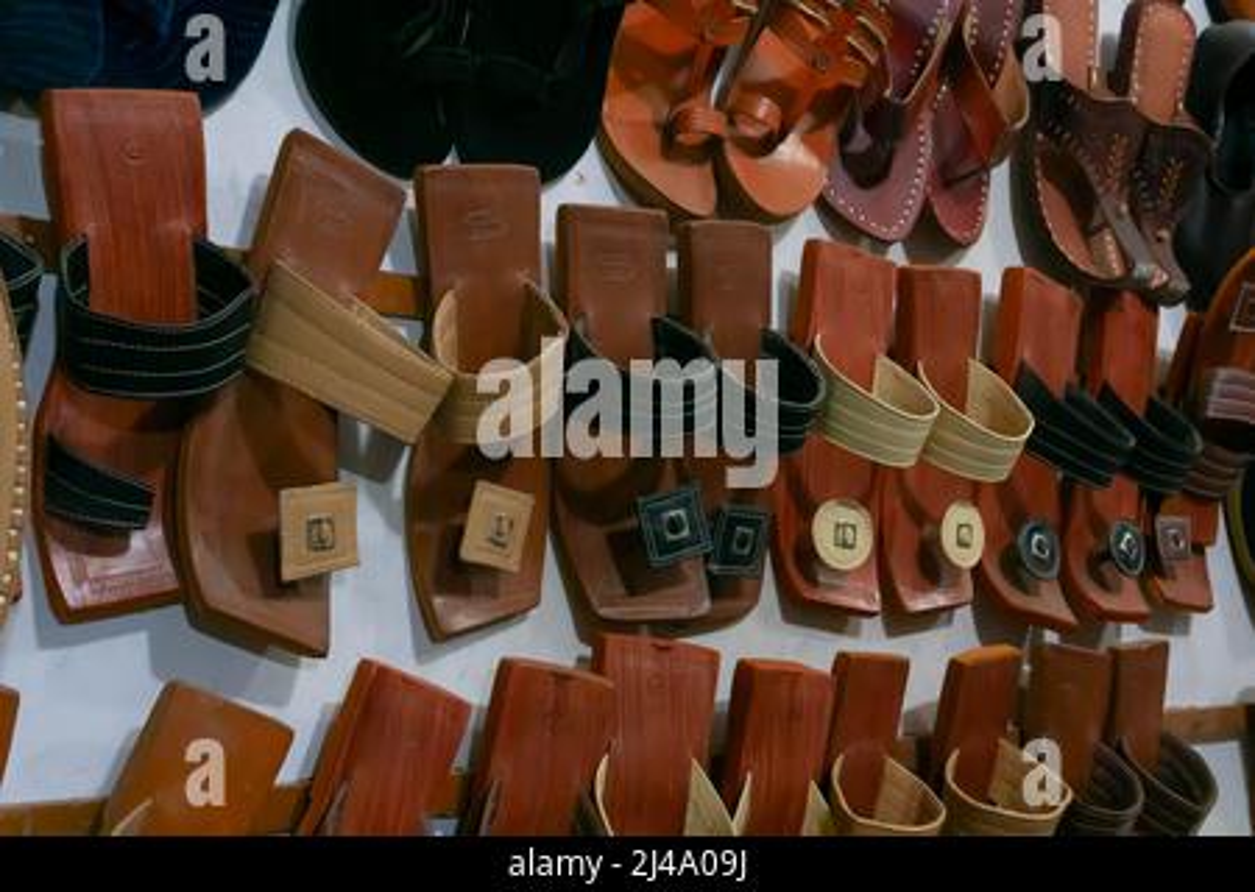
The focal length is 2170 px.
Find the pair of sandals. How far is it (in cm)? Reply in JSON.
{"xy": [690, 469], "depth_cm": 136.3}
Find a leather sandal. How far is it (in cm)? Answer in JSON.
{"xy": [126, 347], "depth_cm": 108.7}
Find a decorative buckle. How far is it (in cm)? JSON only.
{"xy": [316, 531], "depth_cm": 118.1}
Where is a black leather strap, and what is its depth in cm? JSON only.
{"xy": [157, 344], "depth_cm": 109.3}
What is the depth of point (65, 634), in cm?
114.6
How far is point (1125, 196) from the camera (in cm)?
162.0
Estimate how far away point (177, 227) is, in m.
1.147
